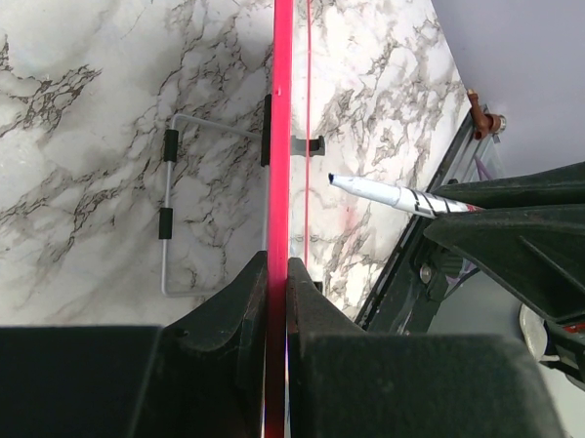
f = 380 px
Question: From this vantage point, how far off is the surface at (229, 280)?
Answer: The depth is 357 millimeters.

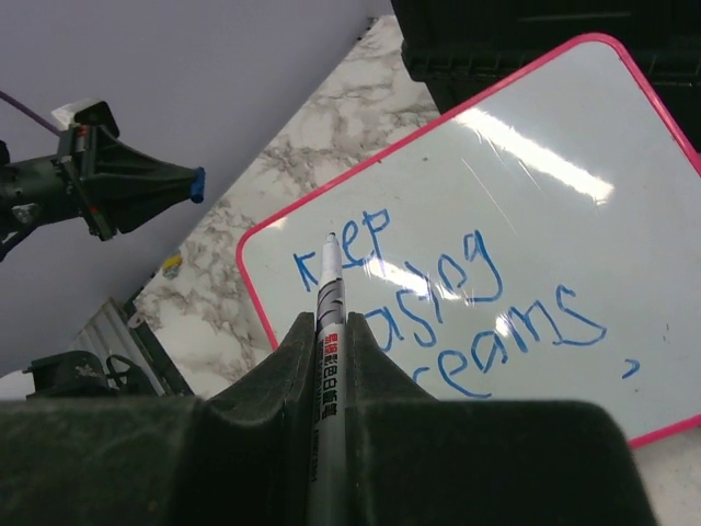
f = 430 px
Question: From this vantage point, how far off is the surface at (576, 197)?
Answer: The depth is 313 millimeters.

